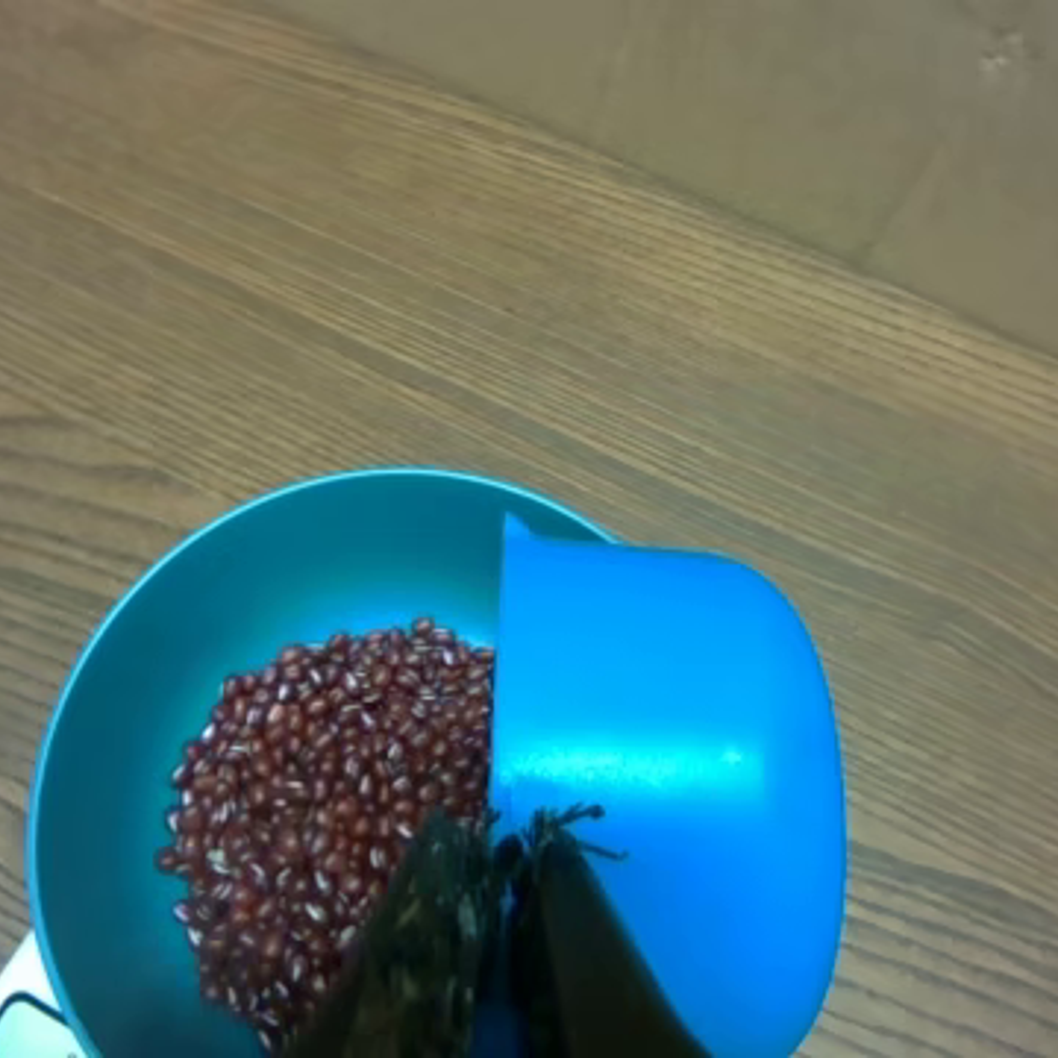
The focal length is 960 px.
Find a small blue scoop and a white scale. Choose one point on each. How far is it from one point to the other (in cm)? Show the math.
Small blue scoop: at (662, 695), depth ≈ 12.0 cm
White scale: at (22, 994), depth ≈ 26.3 cm
Difference in the image plane ≈ 19.1 cm
Depth difference = 26.3 − 12.0 = 14.3 cm
Straight-line distance = √(difference in the image plane² + depth difference²) = √(19.1² + 14.3²) = 23.9 cm
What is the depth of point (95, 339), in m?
0.389
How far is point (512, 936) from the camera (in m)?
0.082
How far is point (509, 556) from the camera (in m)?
0.141
